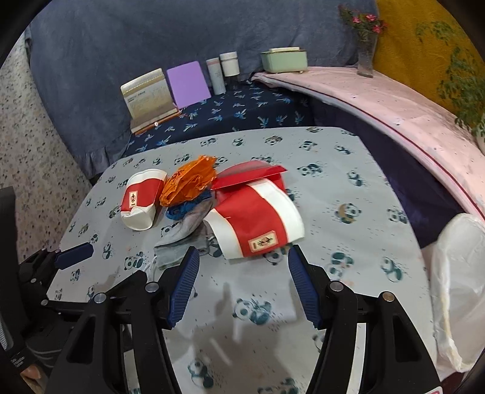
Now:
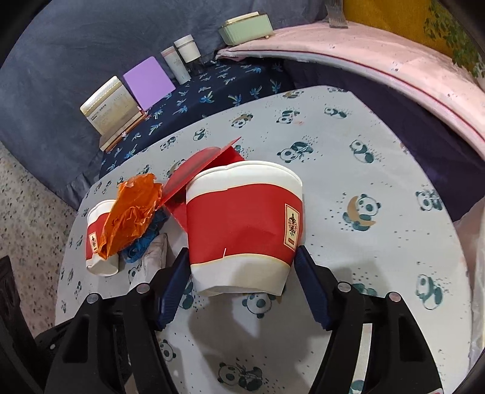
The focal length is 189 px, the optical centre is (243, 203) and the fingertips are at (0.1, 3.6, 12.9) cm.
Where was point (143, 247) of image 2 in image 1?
[185, 210]
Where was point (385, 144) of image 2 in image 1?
[373, 176]
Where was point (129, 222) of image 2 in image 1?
[192, 184]
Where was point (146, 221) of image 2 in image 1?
[202, 189]
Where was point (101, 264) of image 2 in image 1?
[140, 215]
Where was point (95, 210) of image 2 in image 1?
[142, 174]
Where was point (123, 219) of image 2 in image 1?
[190, 180]
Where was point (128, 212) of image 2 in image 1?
[195, 177]
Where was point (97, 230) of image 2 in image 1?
[140, 189]
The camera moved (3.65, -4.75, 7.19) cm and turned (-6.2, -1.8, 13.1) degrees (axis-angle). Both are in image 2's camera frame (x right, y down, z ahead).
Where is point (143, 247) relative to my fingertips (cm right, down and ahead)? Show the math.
Match in image 1: (185, 210)
Lens distortion: too large to triangulate
Depth by eye: about 17.0 cm
Right of the camera: about -10.2 cm
Down from the camera: about 4.5 cm
Offset = (right, down, depth) - fingertips = (-10.2, 4.5, 17.0) - (0.1, 3.6, 12.9) = (-10.3, 0.9, 4.1) cm
Between the fingers? no
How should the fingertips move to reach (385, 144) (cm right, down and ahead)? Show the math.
Match in image 1: (373, 176)
Lens distortion: noticeable, but triangulation still works here
Without the rotation = (373, 176) rotated by (6.2, 1.8, -13.1) degrees = (374, 123)
Parallax in y = 123 - 144 = -21 px
Pixels from centre = 123 - 203 = -80 px
Depth = (focal length * move down - pixels from centre * move ahead) / parallax = (189 * (-4.75) - (-80) * 7.19) / (-21) = (-897.75 - (-575.2)) / (-21) = -322.55 / (-21) = 15.4 cm
Right of the camera: about 15.4 cm
Down from the camera: about -6.5 cm
Offset = (right, down, depth) - fingertips = (15.4, -6.5, 15.4) - (0.1, 3.6, 12.9) = (15.3, -10.1, 2.5) cm
Between the fingers? no
